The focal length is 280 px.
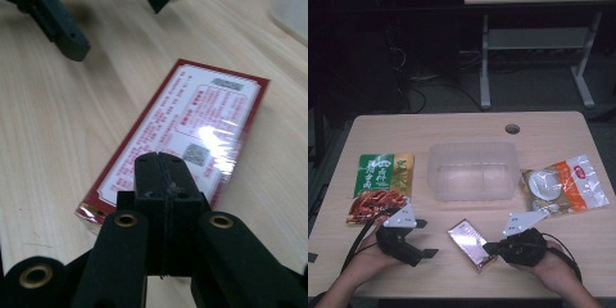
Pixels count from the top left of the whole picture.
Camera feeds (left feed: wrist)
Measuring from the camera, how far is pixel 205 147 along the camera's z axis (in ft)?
0.480

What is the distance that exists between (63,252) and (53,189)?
0.131 feet

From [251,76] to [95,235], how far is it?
12.9 cm

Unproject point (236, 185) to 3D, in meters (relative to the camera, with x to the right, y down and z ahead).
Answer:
(0.046, 0.018, 0.160)

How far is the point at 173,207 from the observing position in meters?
0.073

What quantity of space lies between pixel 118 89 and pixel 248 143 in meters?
0.100

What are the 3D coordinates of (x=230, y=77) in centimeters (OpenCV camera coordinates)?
(4.5, -4.6, 17.2)

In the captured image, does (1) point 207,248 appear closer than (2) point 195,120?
Yes

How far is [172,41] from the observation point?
0.236 meters

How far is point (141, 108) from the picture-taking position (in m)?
0.197

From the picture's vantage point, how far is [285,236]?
0.469ft

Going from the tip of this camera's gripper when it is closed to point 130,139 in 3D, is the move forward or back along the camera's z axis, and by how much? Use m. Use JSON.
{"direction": "forward", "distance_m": 0.040}

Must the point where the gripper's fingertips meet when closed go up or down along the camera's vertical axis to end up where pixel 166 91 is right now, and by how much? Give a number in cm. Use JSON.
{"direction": "up", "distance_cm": 4.4}

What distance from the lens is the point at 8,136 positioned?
193 millimetres

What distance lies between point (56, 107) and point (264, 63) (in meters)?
0.157

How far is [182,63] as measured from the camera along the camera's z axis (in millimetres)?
182

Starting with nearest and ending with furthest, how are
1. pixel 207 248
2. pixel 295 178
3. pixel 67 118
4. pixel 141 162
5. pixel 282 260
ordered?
1. pixel 207 248
2. pixel 141 162
3. pixel 282 260
4. pixel 295 178
5. pixel 67 118

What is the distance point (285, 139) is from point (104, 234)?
5.72 inches

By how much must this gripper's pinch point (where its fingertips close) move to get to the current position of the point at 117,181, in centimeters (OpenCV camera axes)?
(-1.7, 0.7, 2.6)

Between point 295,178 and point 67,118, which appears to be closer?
point 295,178

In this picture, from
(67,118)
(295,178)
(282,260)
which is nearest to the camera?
(282,260)

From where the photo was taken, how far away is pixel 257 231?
14.5 cm

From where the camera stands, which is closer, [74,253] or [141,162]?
[141,162]

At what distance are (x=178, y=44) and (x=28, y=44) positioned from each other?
141mm

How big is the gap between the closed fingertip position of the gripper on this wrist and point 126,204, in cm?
3.1

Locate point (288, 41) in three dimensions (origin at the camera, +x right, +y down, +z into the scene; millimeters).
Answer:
(102, -86, 221)

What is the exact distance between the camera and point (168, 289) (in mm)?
129
